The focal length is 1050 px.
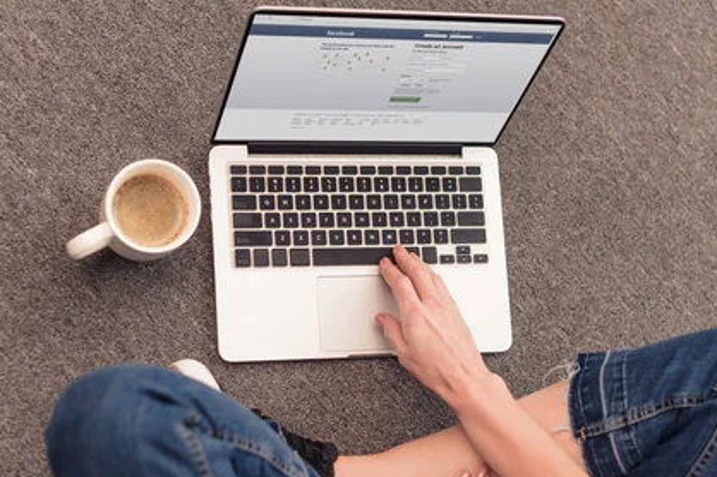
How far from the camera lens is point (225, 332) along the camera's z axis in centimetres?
106

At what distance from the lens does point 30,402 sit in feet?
3.39

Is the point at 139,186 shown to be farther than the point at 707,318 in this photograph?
No

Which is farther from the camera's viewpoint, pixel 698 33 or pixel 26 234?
pixel 698 33

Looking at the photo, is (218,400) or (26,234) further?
(26,234)

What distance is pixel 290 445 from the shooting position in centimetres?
102

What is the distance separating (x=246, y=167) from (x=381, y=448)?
33 cm

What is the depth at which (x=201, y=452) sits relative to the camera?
34.0 inches

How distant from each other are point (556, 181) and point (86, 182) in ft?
1.73

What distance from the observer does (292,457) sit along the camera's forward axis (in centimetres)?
93

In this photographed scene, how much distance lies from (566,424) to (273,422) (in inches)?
11.5

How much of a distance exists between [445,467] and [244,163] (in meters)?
0.37

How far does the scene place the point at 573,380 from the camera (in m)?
1.05

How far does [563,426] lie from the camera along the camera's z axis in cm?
104

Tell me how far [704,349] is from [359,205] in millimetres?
369

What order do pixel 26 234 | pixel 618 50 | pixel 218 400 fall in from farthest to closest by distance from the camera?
pixel 618 50 > pixel 26 234 > pixel 218 400

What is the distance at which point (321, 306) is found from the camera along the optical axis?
1070 millimetres

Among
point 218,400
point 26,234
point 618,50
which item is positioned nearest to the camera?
point 218,400

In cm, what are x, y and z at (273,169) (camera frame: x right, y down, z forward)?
(-9, -7, 107)

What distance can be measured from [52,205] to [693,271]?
726 millimetres

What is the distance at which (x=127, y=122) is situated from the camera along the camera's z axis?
111cm

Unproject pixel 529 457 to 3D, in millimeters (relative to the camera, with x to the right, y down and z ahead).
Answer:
(161, 206, 989)

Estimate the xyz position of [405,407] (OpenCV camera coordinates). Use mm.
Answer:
(51, 182, 1129)
